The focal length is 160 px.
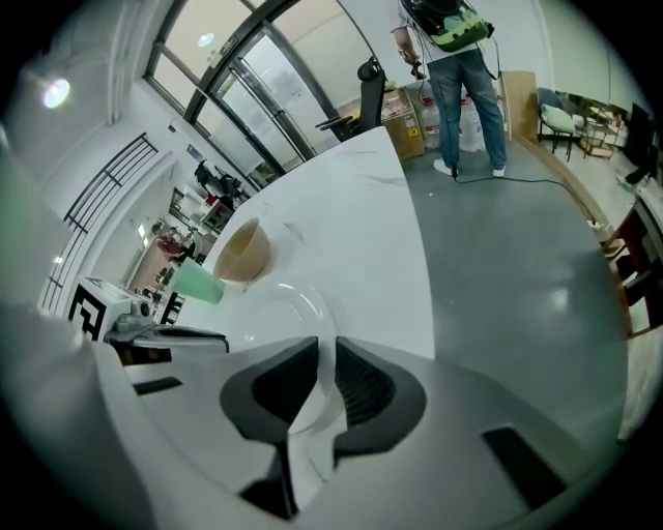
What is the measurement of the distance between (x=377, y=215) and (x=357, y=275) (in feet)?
0.249

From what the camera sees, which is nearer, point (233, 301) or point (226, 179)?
point (233, 301)

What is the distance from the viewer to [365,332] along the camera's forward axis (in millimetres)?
112

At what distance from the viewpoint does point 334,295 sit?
0.145 metres

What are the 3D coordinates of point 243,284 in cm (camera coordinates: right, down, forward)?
(-14.6, 3.8, 24.7)

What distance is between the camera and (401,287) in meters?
0.115

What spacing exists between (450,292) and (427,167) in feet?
4.077

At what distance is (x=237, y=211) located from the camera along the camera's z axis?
2.090 ft

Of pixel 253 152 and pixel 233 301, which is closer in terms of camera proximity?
pixel 233 301

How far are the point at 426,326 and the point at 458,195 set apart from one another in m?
1.377

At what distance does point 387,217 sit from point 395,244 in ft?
0.126

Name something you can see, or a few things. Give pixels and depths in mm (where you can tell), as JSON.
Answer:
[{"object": "tan bowl", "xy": [242, 252]}, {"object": "green cup", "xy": [195, 282], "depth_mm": 230}]

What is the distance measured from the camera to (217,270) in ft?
0.768

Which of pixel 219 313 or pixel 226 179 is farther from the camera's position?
pixel 226 179

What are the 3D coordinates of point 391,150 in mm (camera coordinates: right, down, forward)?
(110, -199, 234)

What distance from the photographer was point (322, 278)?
164 mm

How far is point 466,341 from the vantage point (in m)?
0.569

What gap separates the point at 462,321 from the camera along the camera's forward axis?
0.623m
